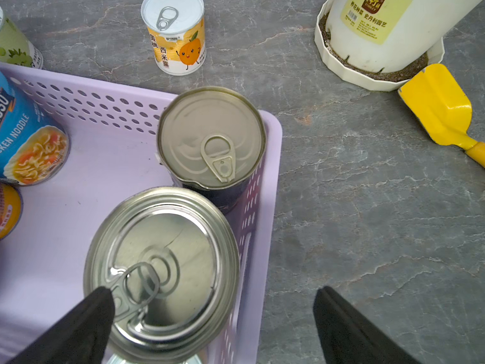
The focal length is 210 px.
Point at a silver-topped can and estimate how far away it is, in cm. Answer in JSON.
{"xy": [211, 135], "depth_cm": 14.5}
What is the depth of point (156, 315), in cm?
11.3
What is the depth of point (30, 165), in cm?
22.2
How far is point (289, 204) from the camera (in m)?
0.24
